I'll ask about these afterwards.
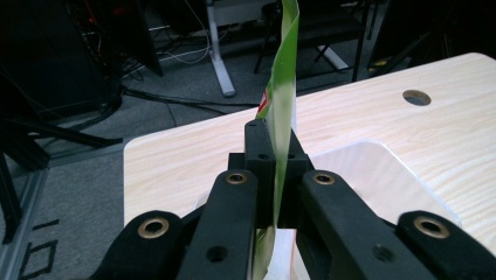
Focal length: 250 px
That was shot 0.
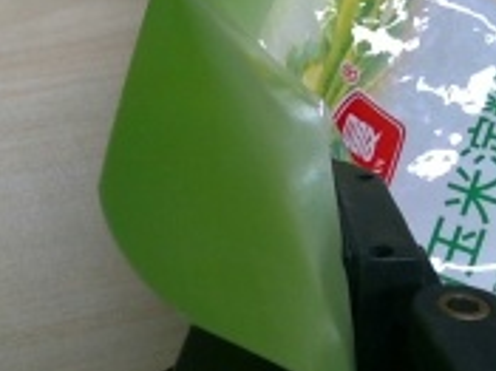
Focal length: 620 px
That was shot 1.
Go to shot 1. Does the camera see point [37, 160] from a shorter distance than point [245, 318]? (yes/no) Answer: No
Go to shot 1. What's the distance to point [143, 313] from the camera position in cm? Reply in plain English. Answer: The camera depth at point [143, 313] is 13.8 centimetres.
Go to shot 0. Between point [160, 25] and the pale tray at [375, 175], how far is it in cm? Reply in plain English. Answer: Measured in 3D, the distance from the pale tray at [375, 175] to point [160, 25] is 203.8 centimetres.
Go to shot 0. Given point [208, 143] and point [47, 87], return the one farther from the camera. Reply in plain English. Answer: Between point [208, 143] and point [47, 87], the object deeper in the scene is point [47, 87].
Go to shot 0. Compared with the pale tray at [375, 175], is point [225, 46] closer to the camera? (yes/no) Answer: No
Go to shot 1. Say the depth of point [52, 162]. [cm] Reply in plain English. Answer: The camera depth at point [52, 162] is 14.7 centimetres.
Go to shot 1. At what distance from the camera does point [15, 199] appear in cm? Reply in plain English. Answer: Seen from the camera, point [15, 199] lies at a depth of 14.2 centimetres.
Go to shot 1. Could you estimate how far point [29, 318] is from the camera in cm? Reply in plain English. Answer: In camera coordinates, point [29, 318] has a depth of 13.2 centimetres.
